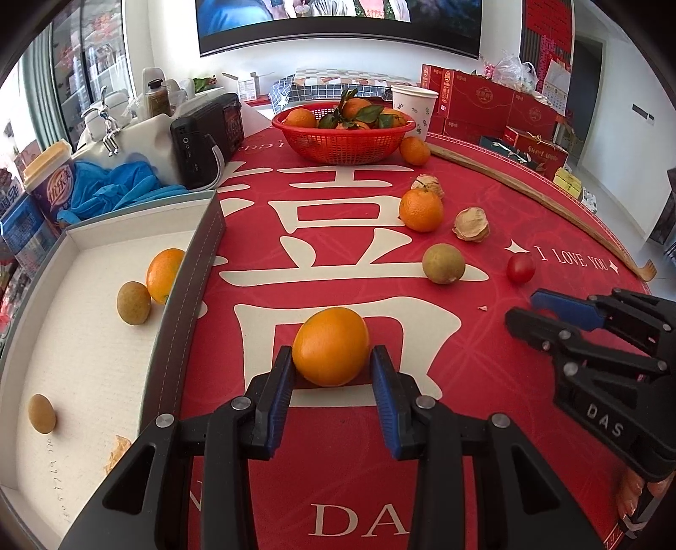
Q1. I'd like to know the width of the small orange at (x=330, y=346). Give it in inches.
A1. It measures about 1.3 in.

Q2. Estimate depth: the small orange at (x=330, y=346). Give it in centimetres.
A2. About 10.3 cm from the camera.

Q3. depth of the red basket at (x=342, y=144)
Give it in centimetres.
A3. About 22.9 cm from the camera.

